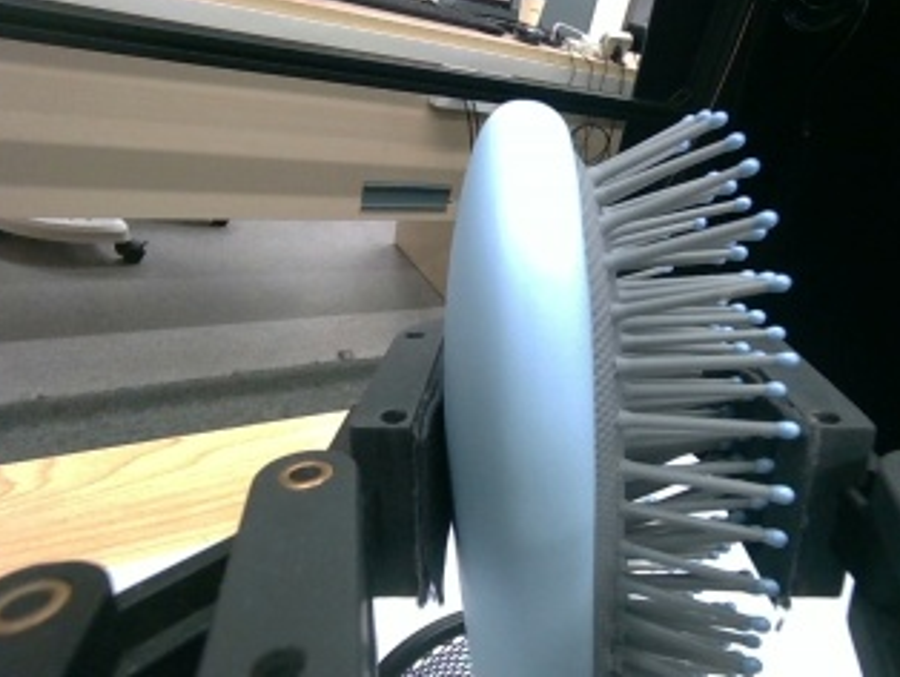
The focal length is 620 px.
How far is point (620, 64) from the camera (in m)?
1.48
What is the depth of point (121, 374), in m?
1.25
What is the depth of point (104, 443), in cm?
109.8
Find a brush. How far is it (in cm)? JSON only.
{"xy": [557, 500], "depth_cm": 6.9}
